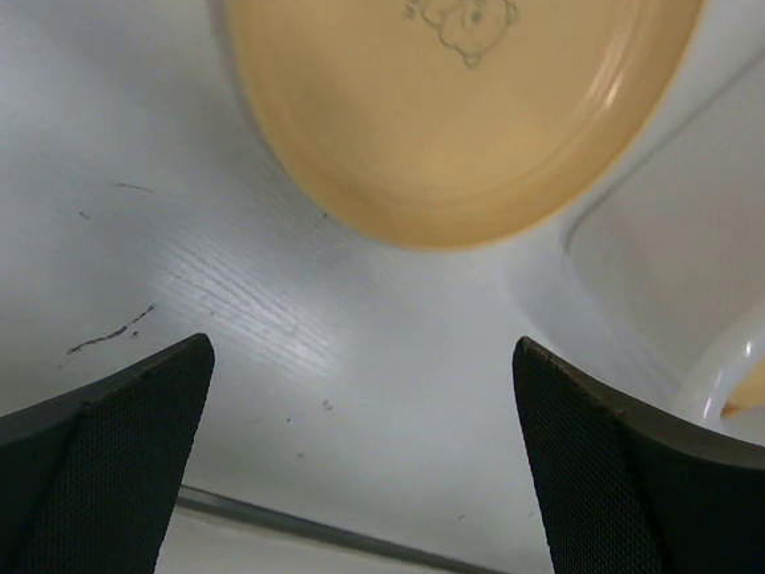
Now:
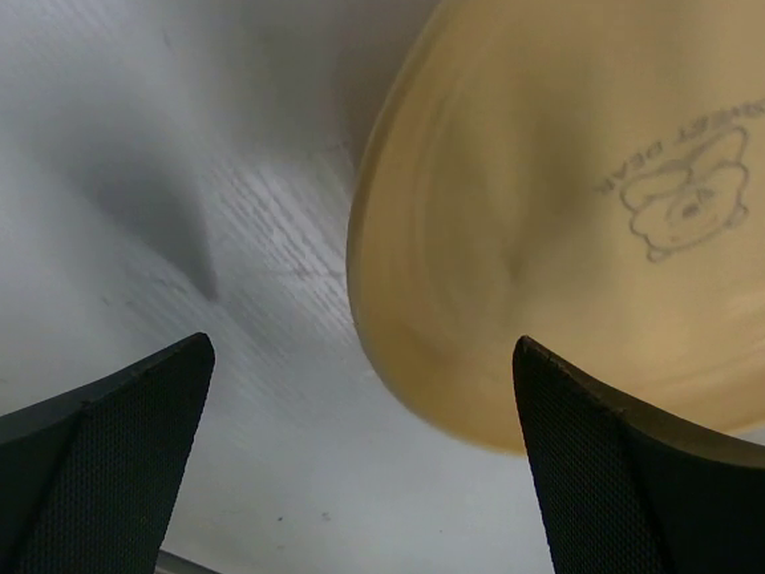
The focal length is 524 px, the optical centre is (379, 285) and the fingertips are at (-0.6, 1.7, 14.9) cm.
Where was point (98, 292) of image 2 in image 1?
[75, 209]
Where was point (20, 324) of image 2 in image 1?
[24, 258]
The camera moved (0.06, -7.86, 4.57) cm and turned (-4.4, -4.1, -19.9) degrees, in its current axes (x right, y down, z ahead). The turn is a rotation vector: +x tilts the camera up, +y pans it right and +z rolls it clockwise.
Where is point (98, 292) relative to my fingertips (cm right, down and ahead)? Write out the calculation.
Same point in image 1: (75, 209)
Lens distortion: small
With the camera's turn undone = (75, 209) rotated by (4.4, 4.1, 19.9) degrees = (166, 80)
Shift in y = 80 − 292 = -212 px
Pixels from centre = 80 − 285 = -205 px
Depth = (focal length × move down − pixels from centre × move ahead) / shift = (524 × (-7.86) − (-205) × 4.57) / (-212) = (-4118.64 − (-936.85)) / (-212) = -3181.79 / (-212) = 15.0 cm
Right of the camera = (x − centre x) × depth / focal length = (98 − 379) × 15.0 / 524 = -8.0 cm
Down from the camera = (y − centre y) × depth / focal length = (292 − 285) × 15.0 / 524 = 0.2 cm
From the fingertips = (right, down, depth) − fingertips = (-8.0, 0.2, 15.0) − (-0.6, 1.7, 14.9) = (-7.4, -1.5, 0.1) cm
If I closed now, would that point be between the fingertips? no
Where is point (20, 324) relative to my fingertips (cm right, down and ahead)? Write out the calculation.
Same point in image 1: (24, 258)
Lens distortion: small
With the camera's turn undone = (24, 258) rotated by (4.4, 4.1, 19.9) degrees = (107, 110)
Shift in y = 110 − 324 = -214 px
Pixels from centre = 110 − 285 = -175 px
Depth = (focal length × move down − pixels from centre × move ahead) / shift = (524 × (-7.86) − (-175) × 4.57) / (-214) = (-4118.64 − (-799.75)) / (-214) = -3318.89 / (-214) = 15.5 cm
Right of the camera ≈ -10.8 cm
Down from the camera ≈ 1.2 cm
From the fingertips = (right, down, depth) − fingertips = (-10.8, 1.2, 15.5) − (-0.6, 1.7, 14.9) = (-10.2, -0.5, 0.6) cm
If I closed now, would that point be between the fingertips? no
